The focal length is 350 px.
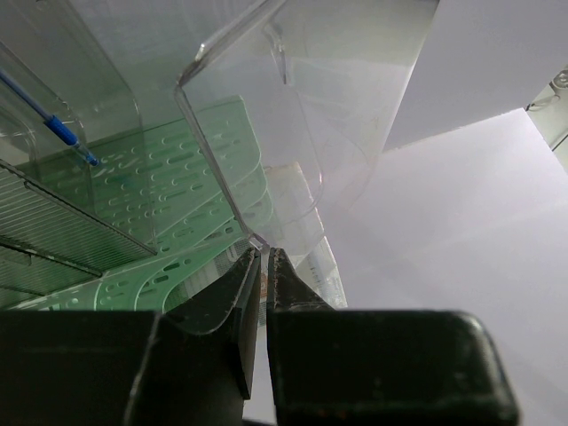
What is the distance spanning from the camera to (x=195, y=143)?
35.8 centimetres

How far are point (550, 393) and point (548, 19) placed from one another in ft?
2.192

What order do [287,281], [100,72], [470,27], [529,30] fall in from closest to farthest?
[287,281]
[100,72]
[470,27]
[529,30]

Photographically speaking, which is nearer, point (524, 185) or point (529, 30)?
point (529, 30)

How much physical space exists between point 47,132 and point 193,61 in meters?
0.157

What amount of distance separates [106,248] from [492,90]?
2.630 ft

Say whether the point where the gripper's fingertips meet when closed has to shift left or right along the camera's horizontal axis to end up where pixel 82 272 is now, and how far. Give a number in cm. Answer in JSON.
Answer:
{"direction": "left", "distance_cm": 15.7}

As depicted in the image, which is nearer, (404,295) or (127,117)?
(127,117)

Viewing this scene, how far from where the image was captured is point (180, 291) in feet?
1.632

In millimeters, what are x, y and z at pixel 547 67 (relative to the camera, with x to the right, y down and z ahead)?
(561, -308, 716)

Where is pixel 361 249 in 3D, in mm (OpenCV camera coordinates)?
(187, 74, 772)

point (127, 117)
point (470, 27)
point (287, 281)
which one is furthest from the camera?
point (470, 27)

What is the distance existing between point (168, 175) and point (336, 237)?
508 mm

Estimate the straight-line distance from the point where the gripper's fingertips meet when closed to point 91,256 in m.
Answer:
0.184

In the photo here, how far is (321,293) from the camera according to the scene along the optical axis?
49.1 cm

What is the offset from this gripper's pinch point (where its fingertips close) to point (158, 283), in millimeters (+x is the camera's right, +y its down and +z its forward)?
(-157, 75, 324)

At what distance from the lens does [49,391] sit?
3.0 cm

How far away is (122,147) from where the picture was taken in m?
0.359

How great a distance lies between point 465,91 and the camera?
2.286 feet

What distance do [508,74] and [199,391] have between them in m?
0.847

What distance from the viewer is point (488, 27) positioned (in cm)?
53.3

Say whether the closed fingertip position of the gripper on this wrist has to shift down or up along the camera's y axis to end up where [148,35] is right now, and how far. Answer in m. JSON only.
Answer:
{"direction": "up", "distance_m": 0.178}

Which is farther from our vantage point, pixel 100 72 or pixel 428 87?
pixel 428 87

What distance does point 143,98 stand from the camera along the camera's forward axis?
1.172 ft

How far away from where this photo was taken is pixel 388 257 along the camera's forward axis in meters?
0.762

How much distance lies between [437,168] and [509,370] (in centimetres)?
44.7

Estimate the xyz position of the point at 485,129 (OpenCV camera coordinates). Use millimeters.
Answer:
(509, -214, 846)
